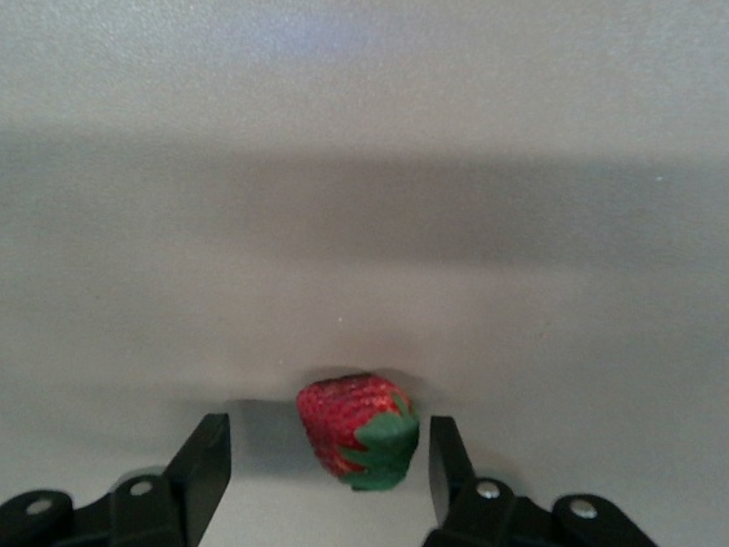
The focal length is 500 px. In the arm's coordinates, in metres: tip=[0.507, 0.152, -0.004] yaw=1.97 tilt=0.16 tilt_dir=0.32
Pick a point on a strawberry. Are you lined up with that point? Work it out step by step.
Strawberry: pixel (358, 419)
Where the gripper would land: (333, 438)
Gap right in the picture ≈ 0.009 m
Gap up in the picture ≈ 0.019 m
Picture right, in the arm's axes = (cos(yaw), sin(yaw)) = (cos(1.97), sin(1.97)) = (-0.389, 0.921)
Picture up, in the arm's axes = (-sin(yaw), cos(yaw)) = (-0.921, -0.389)
Move = gap right × picture right + gap up × picture up = 0.009 × (-0.389, 0.921) + 0.019 × (-0.921, -0.389) = (-0.021, 0.001) m
Goal = tip + move = (0.507, 0.152) + (-0.021, 0.001) = (0.486, 0.153) m
Length of the move = √((-0.021)² + 0.001²) = 0.021 m
Lined up (within 0.02 m)? 0.021 ≥ 0.02, so no
